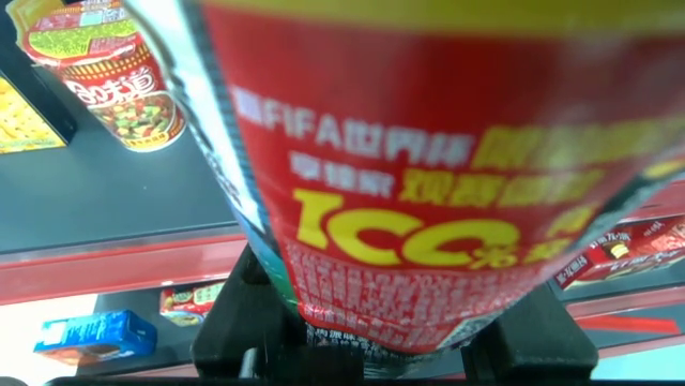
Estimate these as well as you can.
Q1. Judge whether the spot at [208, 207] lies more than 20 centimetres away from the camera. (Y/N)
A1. Y

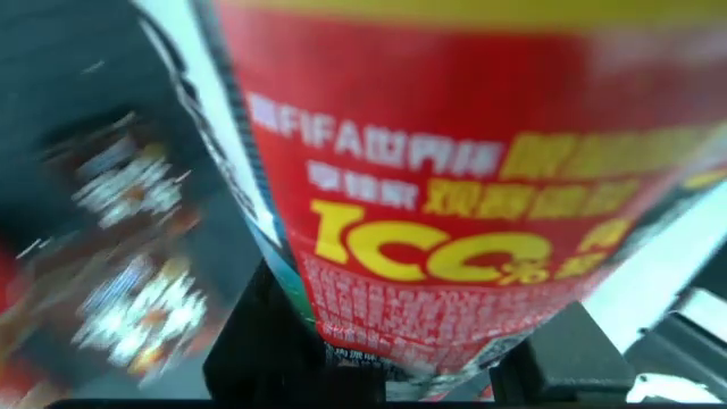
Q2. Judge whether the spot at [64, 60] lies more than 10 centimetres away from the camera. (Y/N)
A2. Y

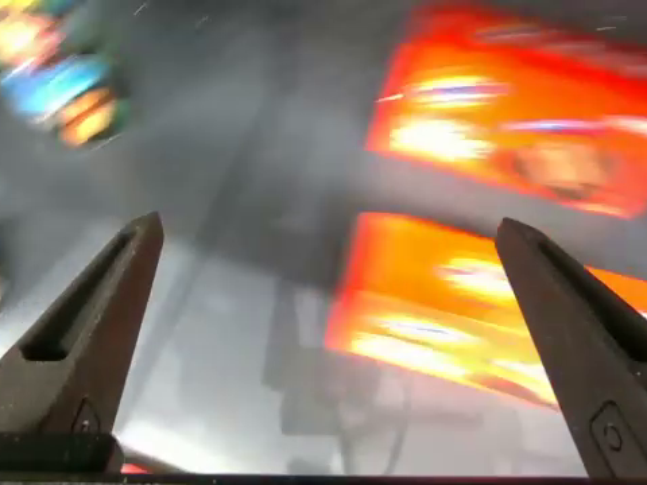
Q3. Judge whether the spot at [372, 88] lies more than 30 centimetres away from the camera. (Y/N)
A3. Y

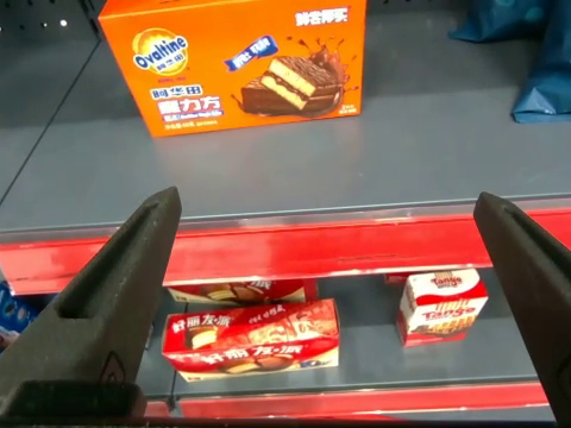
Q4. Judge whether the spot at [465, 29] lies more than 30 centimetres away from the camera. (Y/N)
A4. Y

